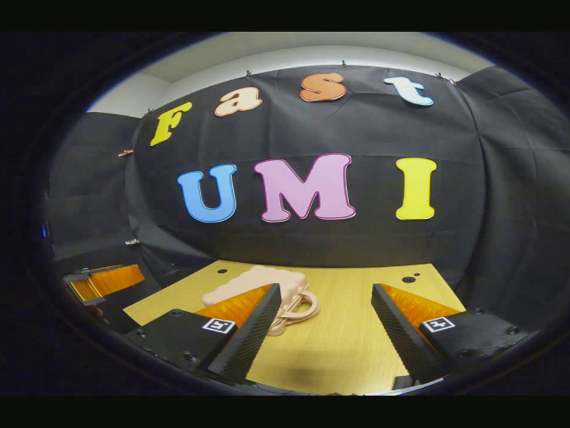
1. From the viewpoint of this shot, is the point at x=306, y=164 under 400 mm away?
no
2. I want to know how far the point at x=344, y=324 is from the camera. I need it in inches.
It's 13.9 in away.
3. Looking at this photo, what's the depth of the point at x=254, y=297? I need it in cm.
Estimated at 11.9 cm.
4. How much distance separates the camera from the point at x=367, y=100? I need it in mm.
The point at x=367, y=100 sits about 450 mm away.
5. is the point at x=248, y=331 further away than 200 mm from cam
no
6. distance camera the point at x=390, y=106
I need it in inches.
About 17.0 in.
